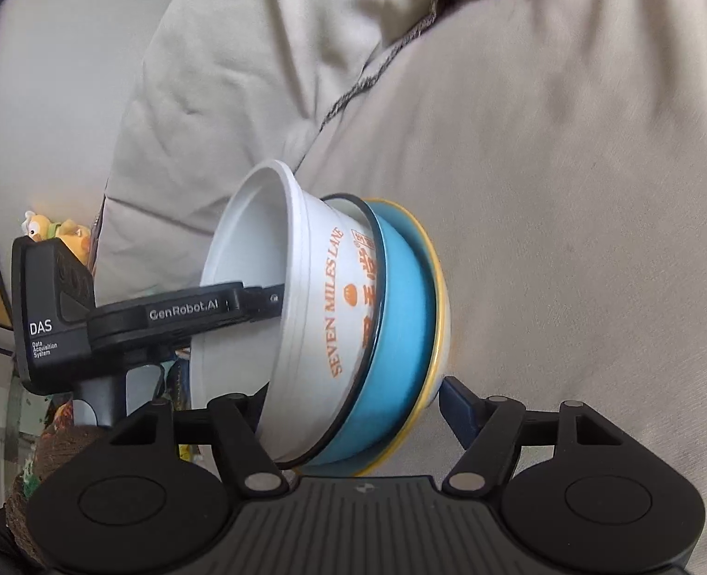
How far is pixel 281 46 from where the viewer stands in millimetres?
330

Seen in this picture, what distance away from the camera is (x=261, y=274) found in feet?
0.613

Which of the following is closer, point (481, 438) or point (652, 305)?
point (481, 438)

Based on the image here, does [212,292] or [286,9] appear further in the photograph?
[286,9]

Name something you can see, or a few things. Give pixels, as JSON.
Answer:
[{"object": "white paper bowl", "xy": [314, 282]}, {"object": "blue bowl", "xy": [398, 319]}, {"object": "yellow-rimmed plate", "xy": [437, 282]}, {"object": "yellow duck toy", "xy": [59, 226]}]

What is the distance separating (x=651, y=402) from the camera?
0.097m

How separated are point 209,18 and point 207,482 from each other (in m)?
0.449

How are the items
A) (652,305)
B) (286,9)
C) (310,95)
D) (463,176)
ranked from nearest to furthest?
(652,305) < (463,176) < (286,9) < (310,95)

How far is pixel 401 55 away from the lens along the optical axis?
1.006 feet

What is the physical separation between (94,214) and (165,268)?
37.1 cm

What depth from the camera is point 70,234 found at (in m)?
0.699

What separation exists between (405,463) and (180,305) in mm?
156

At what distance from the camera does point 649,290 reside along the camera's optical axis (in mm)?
109

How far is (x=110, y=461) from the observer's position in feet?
0.171

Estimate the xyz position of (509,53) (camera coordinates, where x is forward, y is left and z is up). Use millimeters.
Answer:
(192, -112, 173)

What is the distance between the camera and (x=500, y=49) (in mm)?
200

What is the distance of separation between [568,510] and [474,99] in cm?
24.9

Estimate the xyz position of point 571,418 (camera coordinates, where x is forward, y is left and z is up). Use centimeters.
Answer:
(7.2, -5.6, -3.3)
